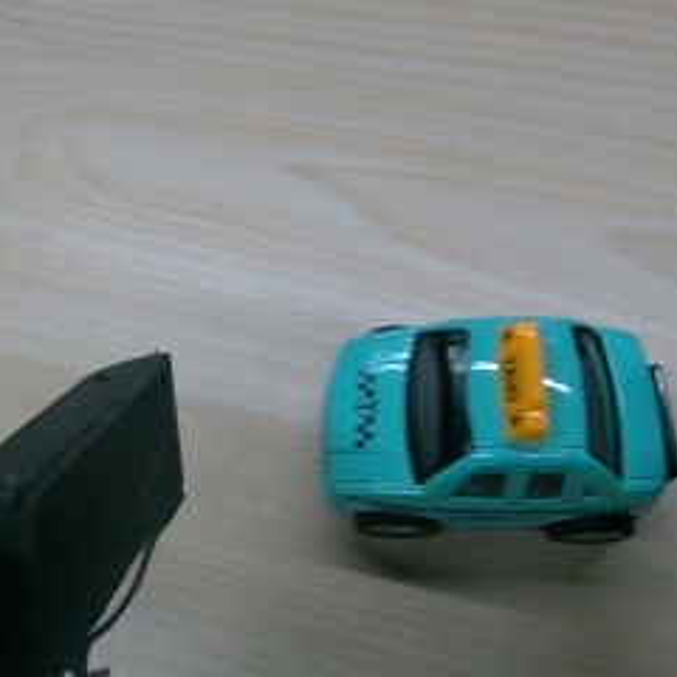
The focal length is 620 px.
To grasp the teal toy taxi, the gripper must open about 3.8cm.
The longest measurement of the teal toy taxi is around 6.3cm.
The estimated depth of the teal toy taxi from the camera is 10.3cm.
